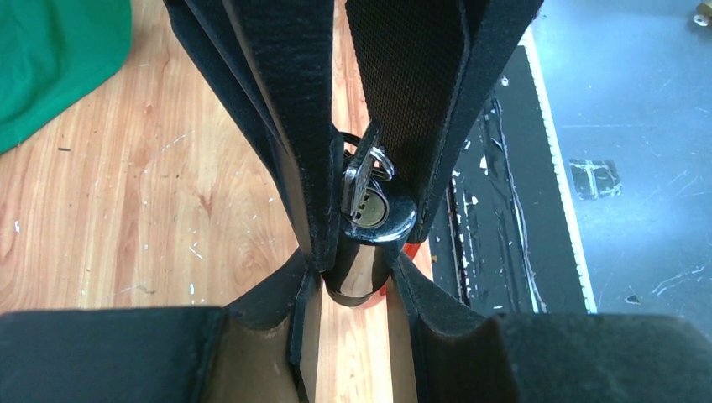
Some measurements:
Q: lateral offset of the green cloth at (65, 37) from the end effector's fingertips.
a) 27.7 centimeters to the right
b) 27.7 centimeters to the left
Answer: b) 27.7 centimeters to the left
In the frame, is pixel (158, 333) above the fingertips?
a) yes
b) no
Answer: b) no
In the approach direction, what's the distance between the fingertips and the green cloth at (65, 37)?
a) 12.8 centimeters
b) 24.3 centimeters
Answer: b) 24.3 centimeters
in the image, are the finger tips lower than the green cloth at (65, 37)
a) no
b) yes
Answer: b) yes
